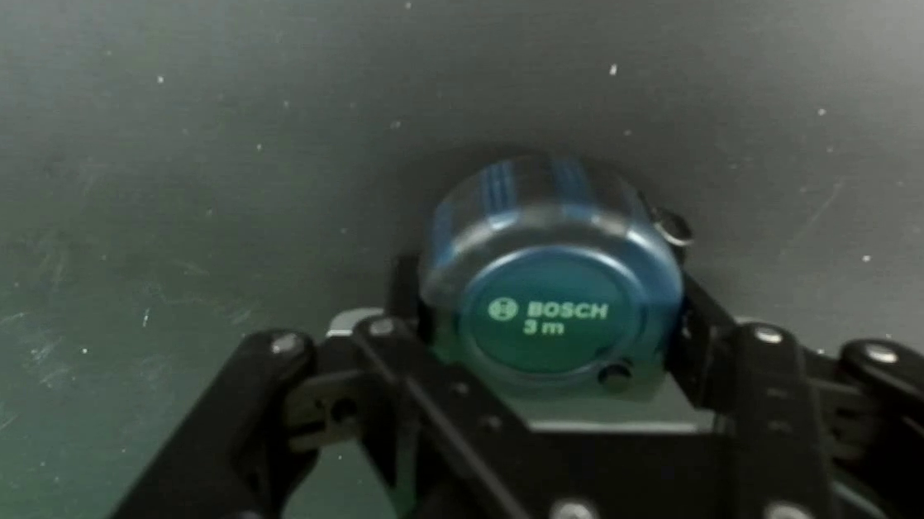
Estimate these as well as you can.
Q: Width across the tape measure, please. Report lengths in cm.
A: About 5.8 centimetres.
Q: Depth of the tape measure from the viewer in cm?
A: About 13.0 centimetres.
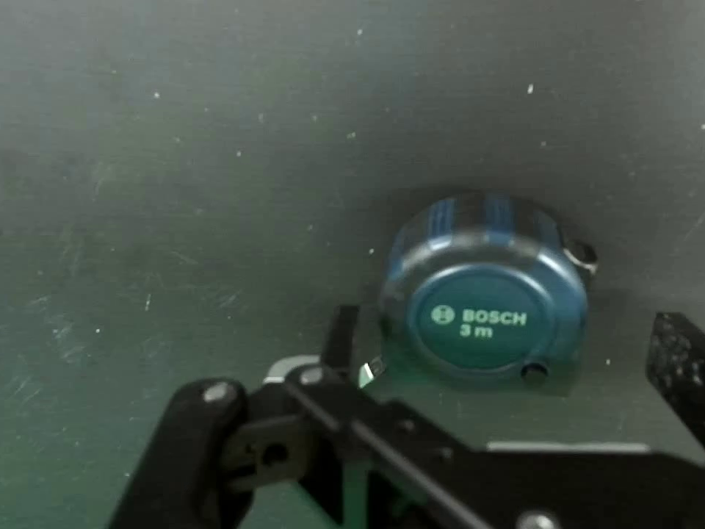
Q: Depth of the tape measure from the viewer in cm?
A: About 14.7 centimetres.
